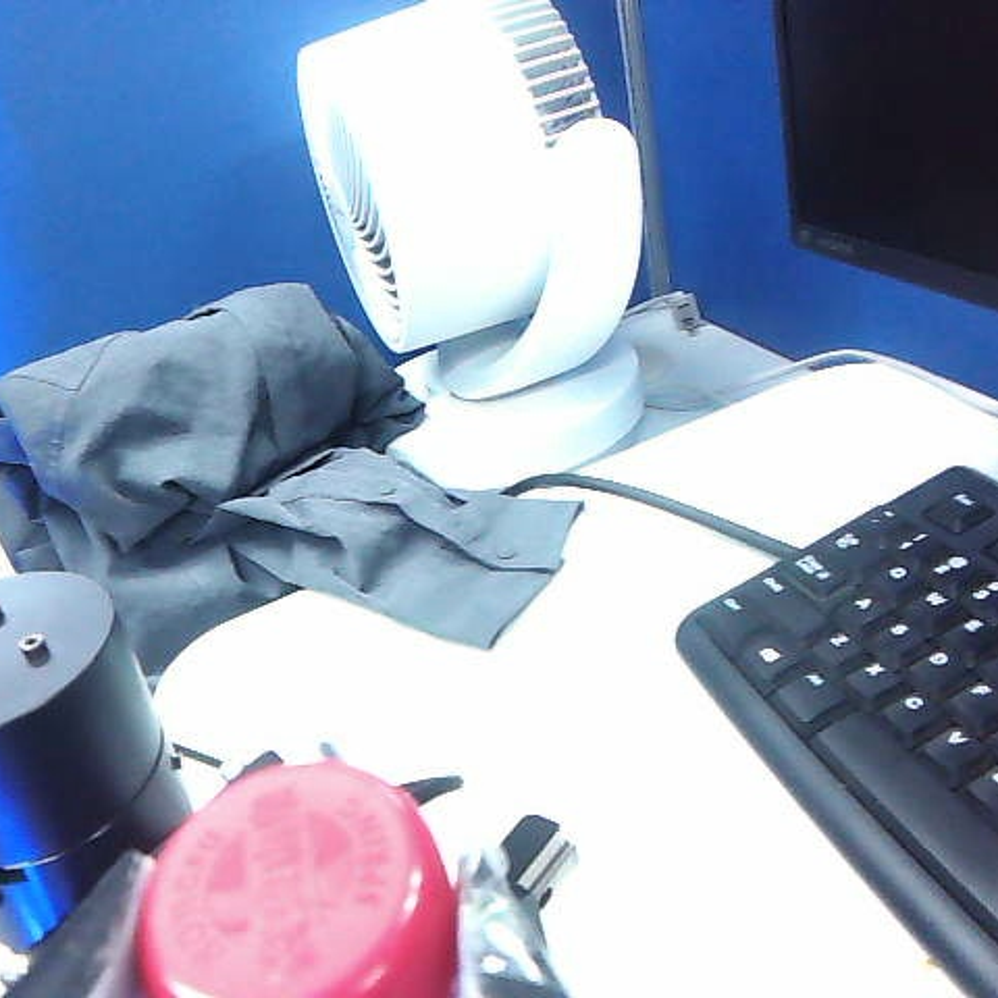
gripper to the grey cloth at column 238, row 460: go left or go right?
left
How much farther forward along the gripper's pointing direction is the grey cloth at column 238, row 460 than the fingertips (centimetres)? Leave out the unit.
39.5
The cap at column 300, row 884 — depth (centimetres)? Leave out the unit.
8.8
